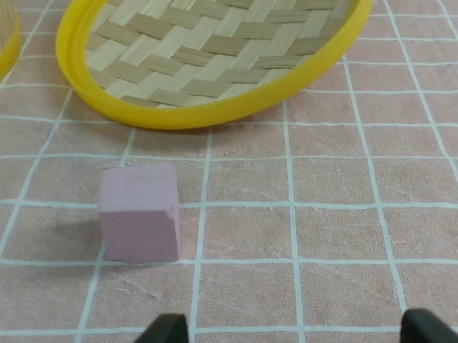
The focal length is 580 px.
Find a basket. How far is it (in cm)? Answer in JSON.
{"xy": [194, 41], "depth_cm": 41.5}
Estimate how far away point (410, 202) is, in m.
0.321
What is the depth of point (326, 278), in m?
0.279
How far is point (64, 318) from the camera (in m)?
0.259
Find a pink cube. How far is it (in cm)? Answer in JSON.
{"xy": [139, 186], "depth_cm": 27.2}
